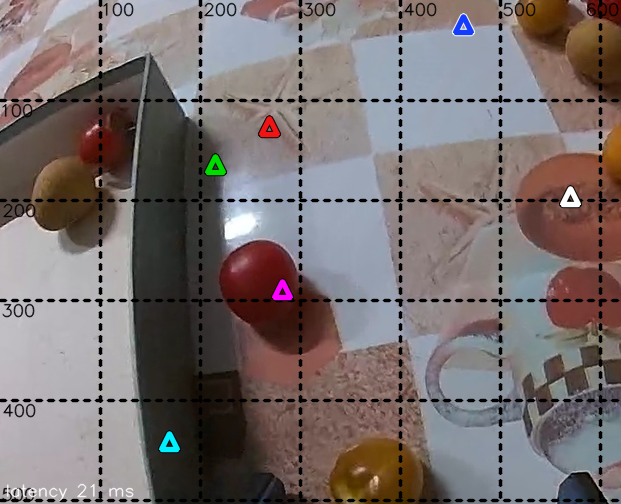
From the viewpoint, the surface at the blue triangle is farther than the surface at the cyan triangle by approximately 7 cm.
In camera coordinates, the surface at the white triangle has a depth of 14 cm.
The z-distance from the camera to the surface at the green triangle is 17 cm.
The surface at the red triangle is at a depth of 17 cm.
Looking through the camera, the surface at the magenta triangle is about 13 cm away.
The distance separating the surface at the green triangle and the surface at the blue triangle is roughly 12 cm.
